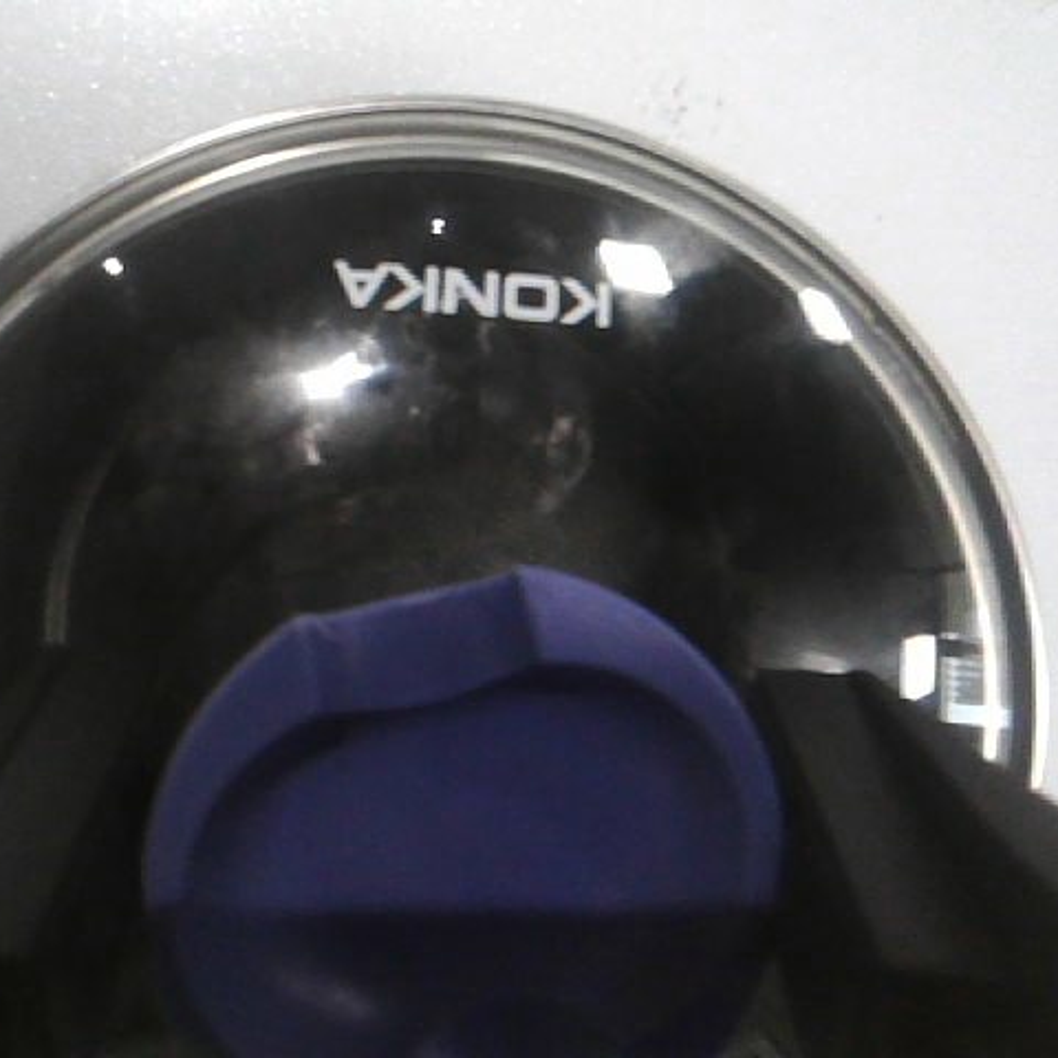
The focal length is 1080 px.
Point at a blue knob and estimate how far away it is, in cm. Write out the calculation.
Pixel: (470, 818)
Edge pixels: (155, 812), (781, 812)
Apparent size = 781 - 155 = 626 px
Physical size ≈ 5.4 cm
Depth = focal length × physical size / apparent size = 1080 × 5.4 / 626 = 9.3 cm
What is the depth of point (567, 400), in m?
0.144
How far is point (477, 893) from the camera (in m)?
0.093
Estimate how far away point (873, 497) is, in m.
0.151
